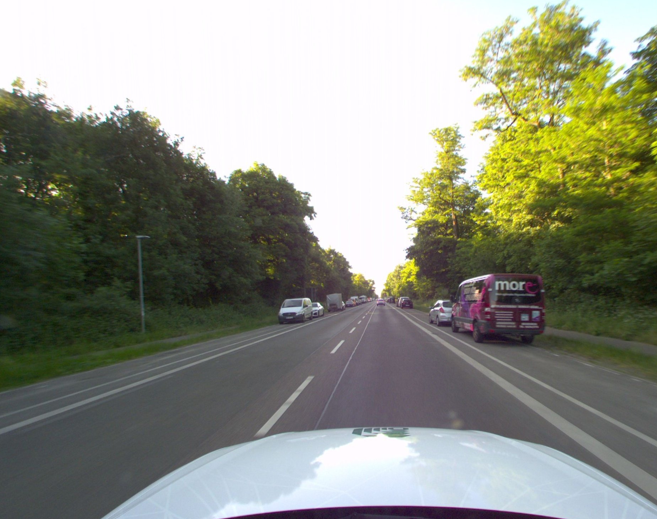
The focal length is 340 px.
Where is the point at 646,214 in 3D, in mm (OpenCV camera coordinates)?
(10866, -1564, 10579)

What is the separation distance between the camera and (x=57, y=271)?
581 inches

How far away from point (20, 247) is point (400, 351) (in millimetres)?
12991

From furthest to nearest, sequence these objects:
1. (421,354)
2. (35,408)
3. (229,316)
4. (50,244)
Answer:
(229,316), (50,244), (421,354), (35,408)

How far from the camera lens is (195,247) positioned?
2771cm

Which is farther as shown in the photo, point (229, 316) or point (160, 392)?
point (229, 316)

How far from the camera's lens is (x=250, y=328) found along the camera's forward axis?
72.9ft

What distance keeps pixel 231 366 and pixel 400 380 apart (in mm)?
4417

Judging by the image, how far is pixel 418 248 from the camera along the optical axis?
44.7m

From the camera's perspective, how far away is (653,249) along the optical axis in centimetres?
1062

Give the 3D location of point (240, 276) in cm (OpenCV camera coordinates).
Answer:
(-747, 160, 3152)

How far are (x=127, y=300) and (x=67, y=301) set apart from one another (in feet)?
8.47

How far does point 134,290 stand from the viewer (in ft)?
75.2

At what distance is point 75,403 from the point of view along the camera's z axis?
6103mm

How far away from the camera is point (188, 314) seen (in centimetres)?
2460

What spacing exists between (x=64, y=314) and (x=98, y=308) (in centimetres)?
137

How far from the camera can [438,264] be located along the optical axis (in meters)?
43.6

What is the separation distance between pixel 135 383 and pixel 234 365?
6.68ft

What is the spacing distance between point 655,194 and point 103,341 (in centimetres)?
2123

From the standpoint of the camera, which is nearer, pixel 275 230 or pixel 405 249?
pixel 275 230

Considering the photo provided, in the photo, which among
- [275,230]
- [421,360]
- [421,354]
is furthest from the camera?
[275,230]

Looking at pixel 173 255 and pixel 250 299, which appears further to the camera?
pixel 250 299

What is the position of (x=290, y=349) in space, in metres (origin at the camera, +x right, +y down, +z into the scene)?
(-1.14, 2.81, 10.93)
